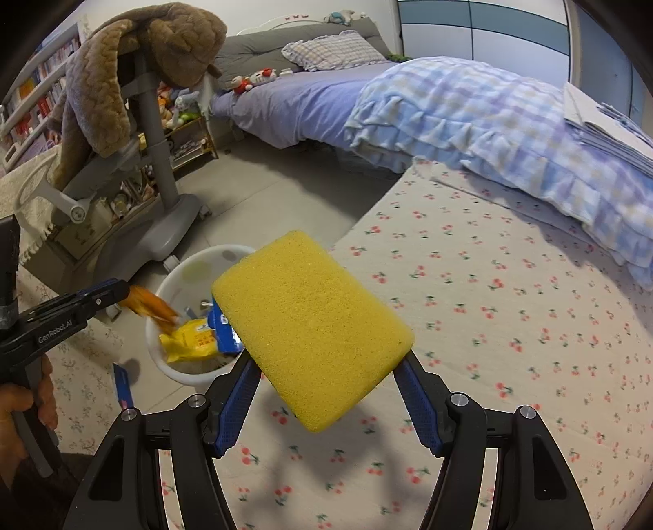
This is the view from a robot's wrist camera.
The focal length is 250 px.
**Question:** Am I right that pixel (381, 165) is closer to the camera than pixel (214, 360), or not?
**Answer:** No

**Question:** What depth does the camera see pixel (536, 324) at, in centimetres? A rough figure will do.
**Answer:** 18

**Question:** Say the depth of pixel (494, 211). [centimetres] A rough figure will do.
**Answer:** 28

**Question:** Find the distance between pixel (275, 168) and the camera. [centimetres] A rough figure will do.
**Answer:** 109

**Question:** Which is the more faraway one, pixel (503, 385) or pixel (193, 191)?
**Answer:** pixel (193, 191)

